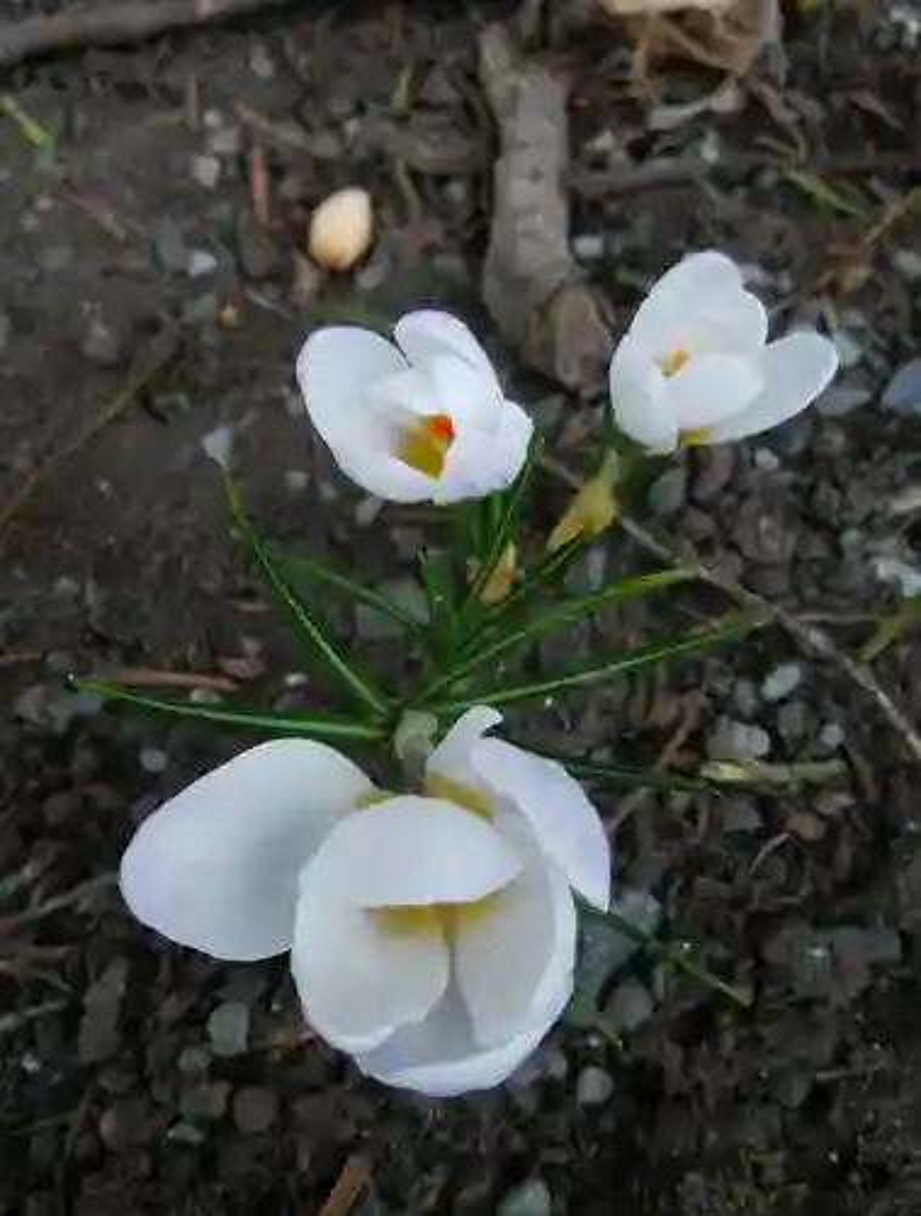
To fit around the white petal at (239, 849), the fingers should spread 2.2 cm.
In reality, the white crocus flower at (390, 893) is 5.2 cm wide.
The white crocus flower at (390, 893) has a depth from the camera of 30.7 cm.
